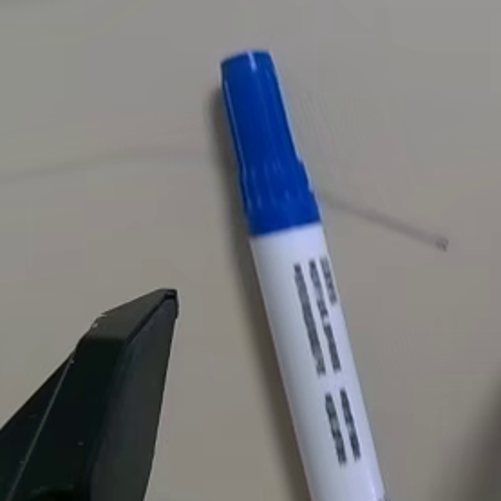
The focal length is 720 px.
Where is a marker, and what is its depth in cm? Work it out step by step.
Position in the image: (288, 243)
Opposite edges: (274, 348), (347, 330)
Size in pixels = sqrt((347 - 274)^2 + (348 - 330)^2) = 75 px
True size ≈ 1.4 cm
Depth = focal length * true size / size in pixels = 720 * 1.4 / 75 = 13.4 cm
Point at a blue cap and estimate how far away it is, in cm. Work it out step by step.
Position in the image: (272, 174)
Opposite edges: (242, 55), (286, 229)
Size in pixels = sqrt((286 - 242)^2 + (229 - 55)^2) = 179 px
True size ≈ 3.3 cm
Depth = focal length * true size / size in pixels = 720 * 3.3 / 179 = 13.3 cm
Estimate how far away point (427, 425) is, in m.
0.149
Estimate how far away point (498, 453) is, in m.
0.150
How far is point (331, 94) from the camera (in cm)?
14.3
